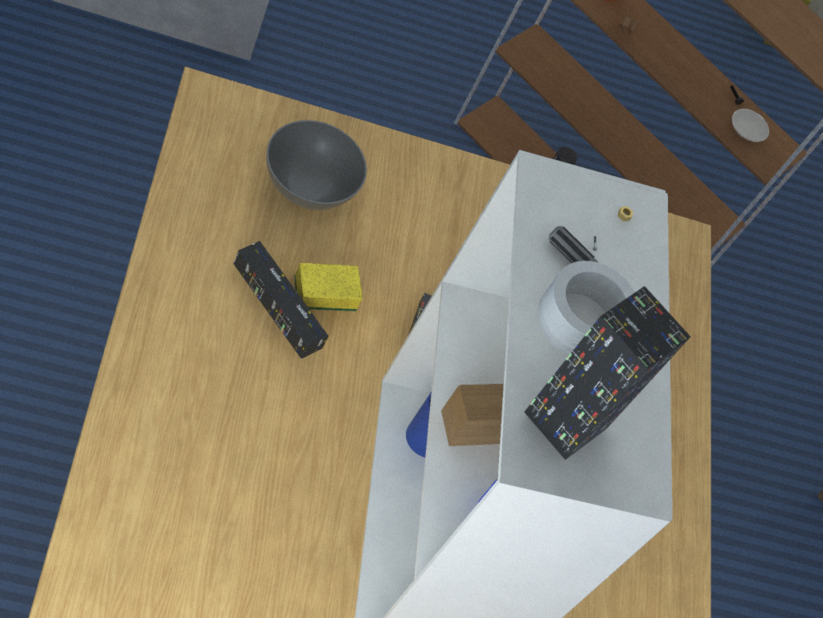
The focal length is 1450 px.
Input: Between pixel column 366, row 572 and the box at column 606, row 372, which is nearer the lens? Format: JSON
Output: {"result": "box at column 606, row 372"}
Input: How far is the box at column 606, row 372 away from the sponge at column 329, row 286 (feet)? Format: JSON
Output: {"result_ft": 3.0}
Input: does pixel column 401, row 572 sit closer to the lens than pixel column 591, row 414 does
Format: JSON
Output: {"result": false}
Input: Let me know how far beyond pixel column 418, row 352 pixel column 805, row 366 sits along the viewing direction. Use feet. Format: JSON
Output: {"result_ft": 4.7}
Input: What depth does the camera see the sponge at column 329, row 286 at (feet)? Format: JSON
Output: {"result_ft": 7.5}
